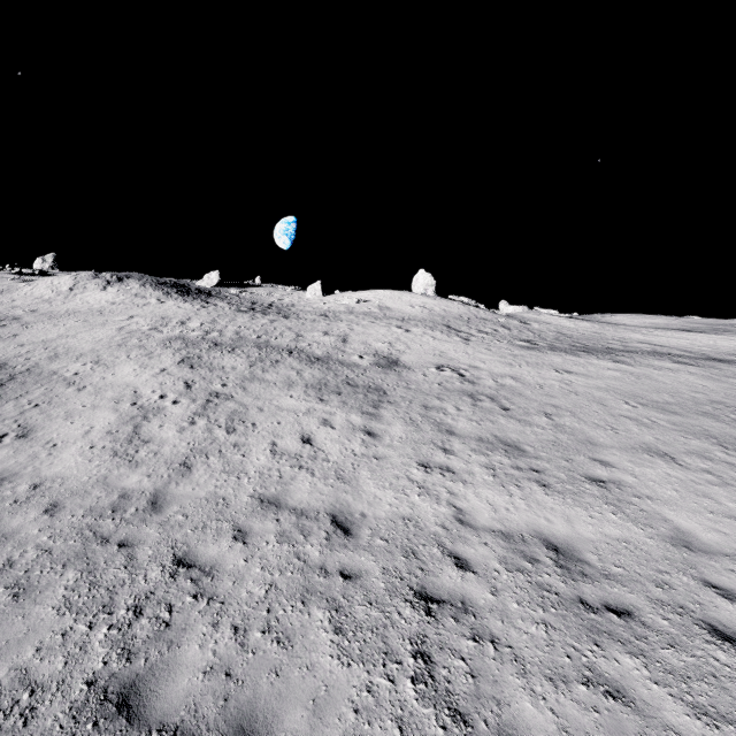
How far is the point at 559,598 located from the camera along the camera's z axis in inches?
225

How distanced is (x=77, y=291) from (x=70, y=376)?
29473 mm

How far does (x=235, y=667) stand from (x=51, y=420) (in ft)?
37.8

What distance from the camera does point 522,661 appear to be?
15.5 ft

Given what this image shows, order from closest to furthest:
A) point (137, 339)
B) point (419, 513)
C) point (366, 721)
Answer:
point (366, 721), point (419, 513), point (137, 339)

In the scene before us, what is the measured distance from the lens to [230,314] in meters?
33.7

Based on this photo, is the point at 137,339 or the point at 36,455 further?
the point at 137,339

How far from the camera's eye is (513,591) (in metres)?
5.84

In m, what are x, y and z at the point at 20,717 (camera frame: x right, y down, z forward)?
(-3.74, 3.76, 3.96)

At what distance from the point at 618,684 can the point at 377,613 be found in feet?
9.99

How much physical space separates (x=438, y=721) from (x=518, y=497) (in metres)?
5.18

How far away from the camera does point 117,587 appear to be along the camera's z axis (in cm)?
572

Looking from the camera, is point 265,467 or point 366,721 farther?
point 265,467

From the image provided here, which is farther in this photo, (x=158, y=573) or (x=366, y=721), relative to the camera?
(x=158, y=573)

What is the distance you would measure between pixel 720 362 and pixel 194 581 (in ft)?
91.1

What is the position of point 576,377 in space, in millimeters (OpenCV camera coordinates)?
(9837, 461, 17344)

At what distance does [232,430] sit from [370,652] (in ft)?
27.1

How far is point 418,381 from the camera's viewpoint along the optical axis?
16.6 metres

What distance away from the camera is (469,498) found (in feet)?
27.4

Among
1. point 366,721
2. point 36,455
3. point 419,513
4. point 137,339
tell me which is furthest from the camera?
point 137,339

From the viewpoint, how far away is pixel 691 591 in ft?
19.4

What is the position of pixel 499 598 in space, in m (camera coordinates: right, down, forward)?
(2.04, 3.58, 5.71)

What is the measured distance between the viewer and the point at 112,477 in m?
8.91
